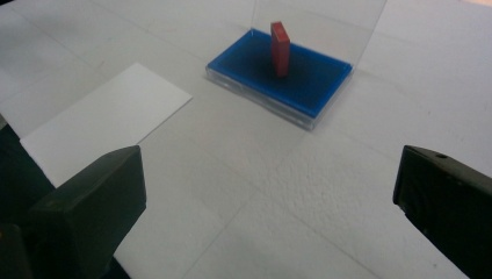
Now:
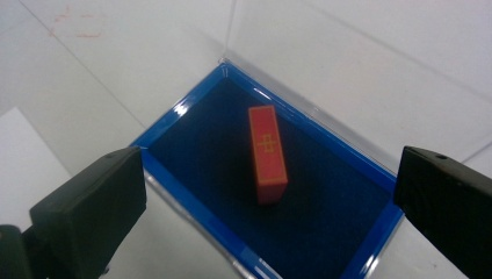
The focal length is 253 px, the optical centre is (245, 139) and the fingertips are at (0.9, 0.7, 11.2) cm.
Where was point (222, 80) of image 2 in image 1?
[250, 37]
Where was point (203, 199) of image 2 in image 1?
[248, 78]
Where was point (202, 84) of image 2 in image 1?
[240, 39]
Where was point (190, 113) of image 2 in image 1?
[236, 50]
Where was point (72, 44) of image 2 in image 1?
[161, 35]
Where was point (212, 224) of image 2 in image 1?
[255, 85]
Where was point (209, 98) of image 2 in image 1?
[245, 44]
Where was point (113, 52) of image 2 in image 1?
[185, 36]
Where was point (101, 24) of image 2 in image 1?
[175, 25]
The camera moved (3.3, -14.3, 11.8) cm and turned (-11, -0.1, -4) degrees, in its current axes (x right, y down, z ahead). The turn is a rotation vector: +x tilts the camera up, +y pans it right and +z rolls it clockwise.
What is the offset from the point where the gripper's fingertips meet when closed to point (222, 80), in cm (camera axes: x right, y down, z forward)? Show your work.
Same point in image 1: (250, 37)
Lens distortion: small
With the camera's turn undone = (250, 37) rotated by (11, 0.1, 4) degrees = (261, -24)
Shift in y = -24 - 80 = -104 px
Pixels from centre = -24 - 139 = -163 px
Depth = (focal length * move down - pixels from centre * move ahead) / shift = (253 * (-14.3) - (-163) * 11.8) / (-104) = (-3617.9 - (-1923.4)) / (-104) = -1694.5 / (-104) = 16.3 cm
Right of the camera = (x - centre x) * depth / focal length = (222 - 245) * 16.3 / 253 = -1.5 cm
Down from the camera = (y - centre y) * depth / focal length = (80 - 139) * 16.3 / 253 = -3.8 cm
Offset = (right, down, depth) - fingertips = (-1.5, -3.8, 16.3) - (0.9, 0.7, 11.2) = (-2.4, -4.5, 5.1) cm
Between the fingers? no
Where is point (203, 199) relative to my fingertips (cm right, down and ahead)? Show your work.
Same point in image 1: (248, 78)
Lens distortion: small
With the camera's turn undone = (248, 78) rotated by (11, 0.1, 4) degrees = (255, 24)
Shift in y = 24 - 199 = -175 px
Pixels from centre = 24 - 139 = -115 px
Depth = (focal length * move down - pixels from centre * move ahead) / shift = (253 * (-14.3) - (-115) * 11.8) / (-175) = (-3617.9 - (-1357)) / (-175) = -2260.9 / (-175) = 12.9 cm
Right of the camera = (x - centre x) * depth / focal length = (203 - 245) * 12.9 / 253 = -2.1 cm
Down from the camera = (y - centre y) * depth / focal length = (199 - 139) * 12.9 / 253 = 3.1 cm
Offset = (right, down, depth) - fingertips = (-2.1, 3.1, 12.9) - (0.9, 0.7, 11.2) = (-3.0, 2.4, 1.7) cm
Between the fingers? no
